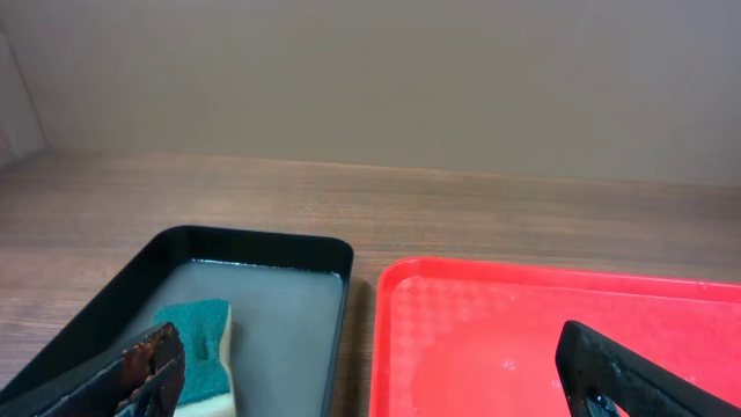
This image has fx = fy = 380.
By how much, and which way, is the sponge off to the side of the gripper (cm)?

Around 12 cm to the left.

Camera-to-sponge range (cm)?

Depth: 27 cm.

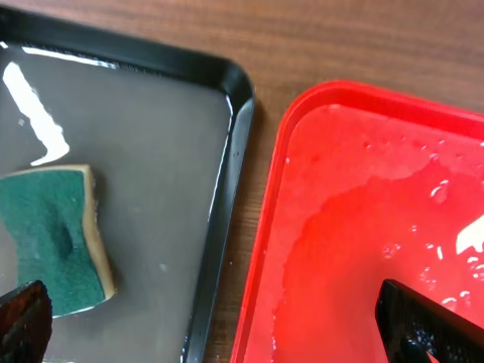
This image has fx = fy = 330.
By how much, and which way, is the sponge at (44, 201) off to the side of the gripper (cm)?

Around 10 cm to the left.

Camera-to-dark metal tray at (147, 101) range (cm)?

Depth: 23 cm.

